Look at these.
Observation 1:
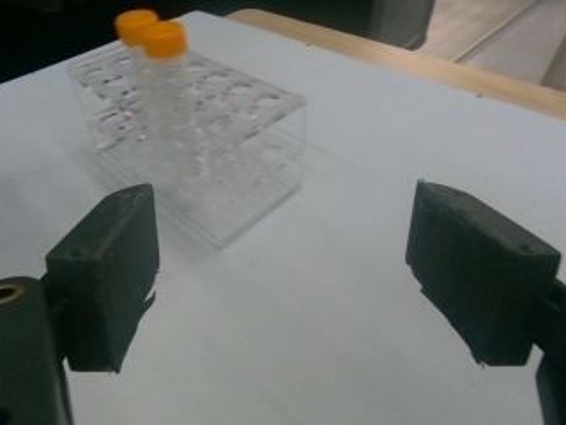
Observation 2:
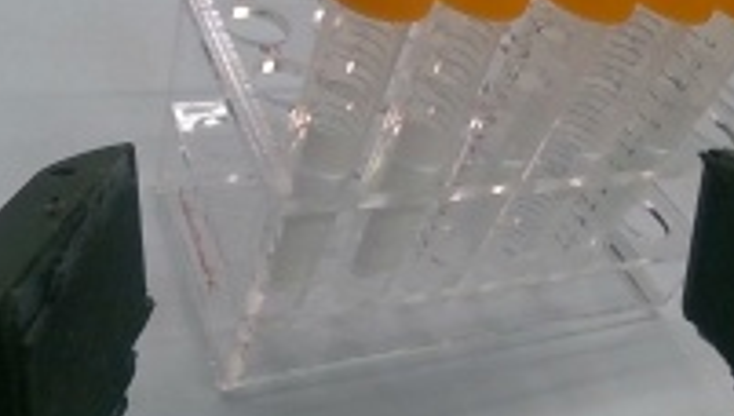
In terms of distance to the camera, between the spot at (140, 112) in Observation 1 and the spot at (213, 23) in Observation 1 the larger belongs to the spot at (213, 23) in Observation 1.
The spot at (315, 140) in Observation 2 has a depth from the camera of 0.162 m.
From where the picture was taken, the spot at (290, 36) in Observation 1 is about 0.531 m away.
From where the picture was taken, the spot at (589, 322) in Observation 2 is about 0.257 m away.
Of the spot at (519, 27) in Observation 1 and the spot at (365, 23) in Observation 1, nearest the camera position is the spot at (365, 23) in Observation 1.
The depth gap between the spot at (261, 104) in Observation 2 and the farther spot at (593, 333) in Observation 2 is 0.079 m.
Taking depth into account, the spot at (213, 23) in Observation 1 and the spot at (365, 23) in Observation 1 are 1.083 m apart.
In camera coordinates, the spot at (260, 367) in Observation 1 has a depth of 0.189 m.
